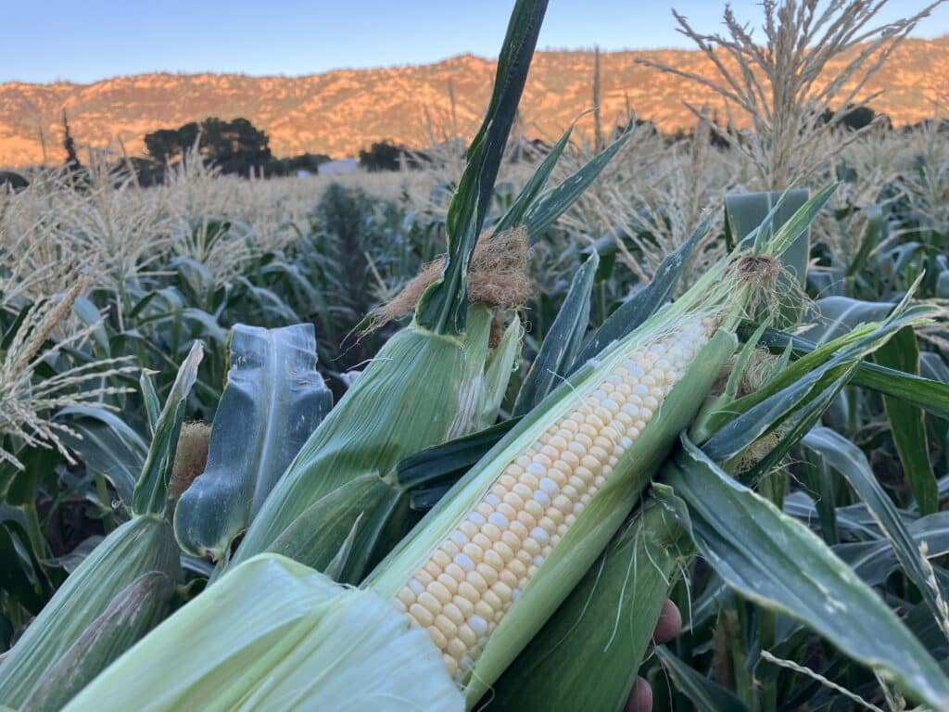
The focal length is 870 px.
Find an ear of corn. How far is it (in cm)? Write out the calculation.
Position in the image: (559, 486)
Edge pixels: (430, 634), (738, 281)
Apparent span = sqrt((738 - 430)**2 + (634 - 281)**2) = 468 px
Actual span ~ 17.0 cm
Depth = focal length * actual span / apparent span = 870 * 17.0 / 468 = 31.6 cm
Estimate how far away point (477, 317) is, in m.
0.380
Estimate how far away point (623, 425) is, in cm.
33.4
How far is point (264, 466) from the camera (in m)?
0.376
